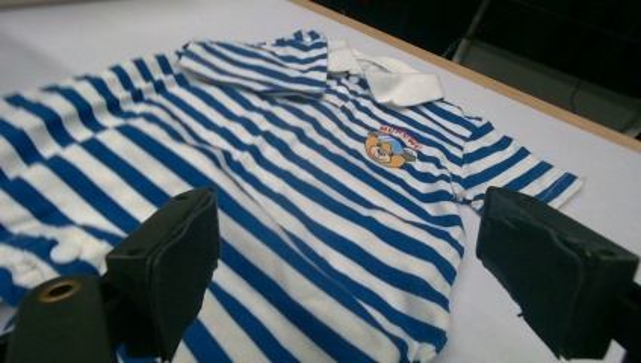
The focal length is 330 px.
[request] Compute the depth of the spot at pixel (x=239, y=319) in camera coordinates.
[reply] around 13.0 cm
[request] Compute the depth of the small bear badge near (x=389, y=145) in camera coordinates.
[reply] around 24.4 cm
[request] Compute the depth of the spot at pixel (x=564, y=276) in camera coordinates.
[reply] around 6.6 cm
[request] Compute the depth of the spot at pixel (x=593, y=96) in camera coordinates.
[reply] around 139.0 cm
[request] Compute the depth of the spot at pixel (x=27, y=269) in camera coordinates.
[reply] around 11.8 cm
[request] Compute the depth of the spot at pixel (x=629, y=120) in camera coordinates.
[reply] around 136.2 cm
